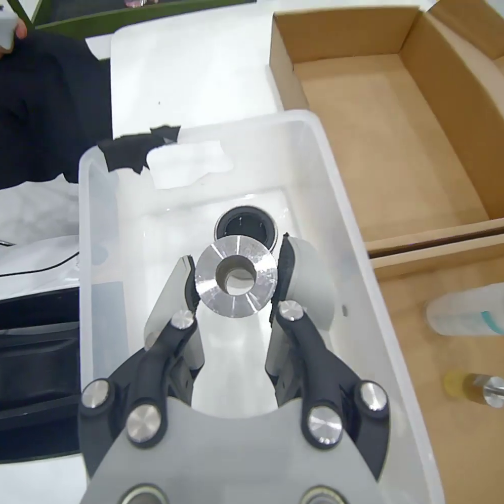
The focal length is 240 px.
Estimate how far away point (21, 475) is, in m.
0.374
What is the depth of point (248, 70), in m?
0.348
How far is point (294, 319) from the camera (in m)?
0.086
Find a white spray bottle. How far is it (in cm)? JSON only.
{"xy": [497, 313], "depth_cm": 15.8}
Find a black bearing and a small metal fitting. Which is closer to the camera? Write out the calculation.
Black bearing: pixel (245, 226), depth ≈ 21.3 cm
Small metal fitting: pixel (478, 388), depth ≈ 18.0 cm
Compare the depths: 18.0 < 21.3
Answer: small metal fitting
